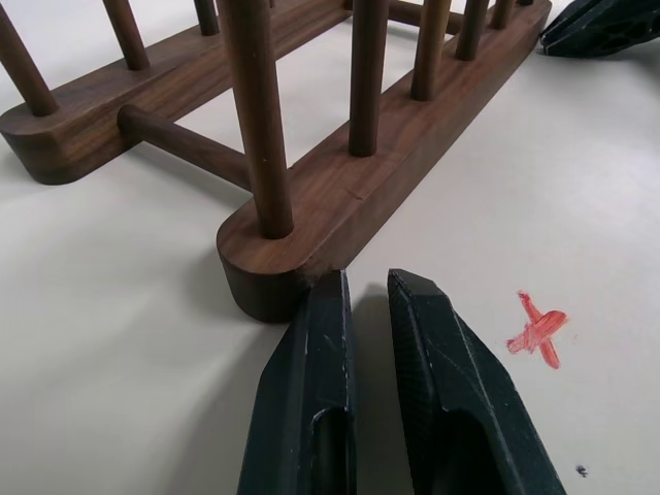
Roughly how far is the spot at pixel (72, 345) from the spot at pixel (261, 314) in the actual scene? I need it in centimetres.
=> 4.3
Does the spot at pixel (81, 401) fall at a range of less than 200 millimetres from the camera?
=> Yes
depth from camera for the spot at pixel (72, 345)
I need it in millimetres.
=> 91
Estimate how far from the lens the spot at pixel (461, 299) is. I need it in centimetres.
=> 10.4
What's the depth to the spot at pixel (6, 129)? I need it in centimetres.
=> 12.1
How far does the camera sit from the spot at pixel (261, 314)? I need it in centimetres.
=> 9.4
